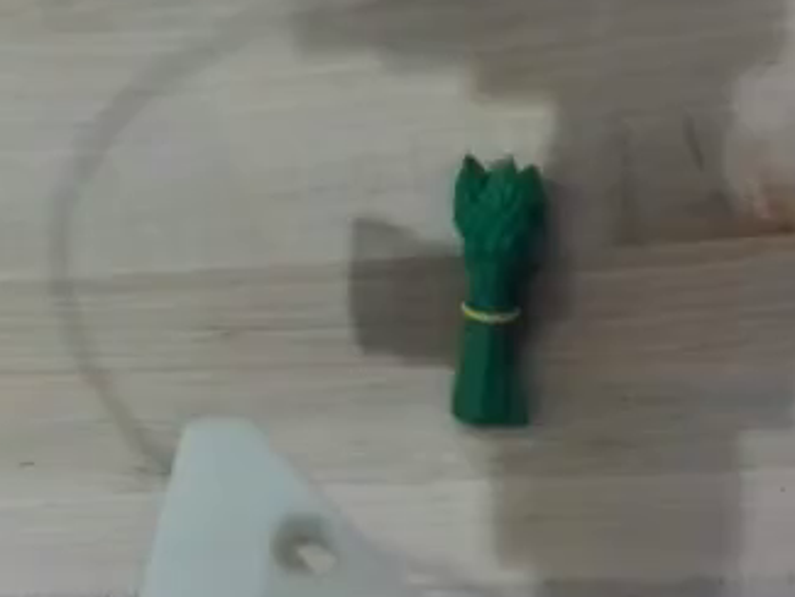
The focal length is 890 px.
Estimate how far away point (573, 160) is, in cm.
33.7
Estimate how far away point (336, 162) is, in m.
0.345
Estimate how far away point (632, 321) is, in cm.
34.2
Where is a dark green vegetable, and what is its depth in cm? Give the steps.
Position in the image: (495, 292)
Edges: (500, 160), (500, 426)
Apparent size = 426 - 160 = 266 px
True size ≈ 10.0 cm
Distance = focal length × true size / apparent size = 890 × 10.0 / 266 = 33.5 cm
